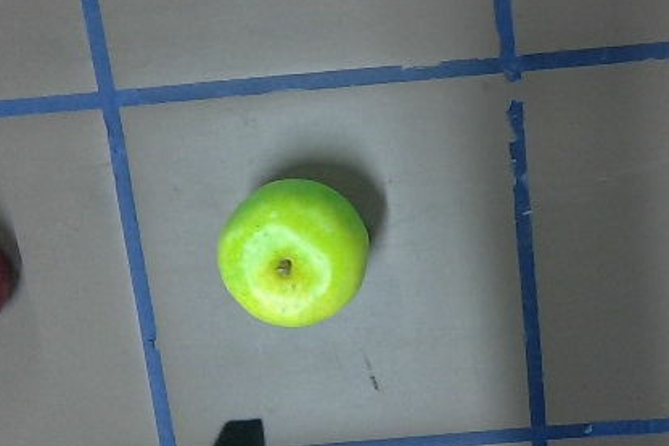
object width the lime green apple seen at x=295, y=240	8.0 cm
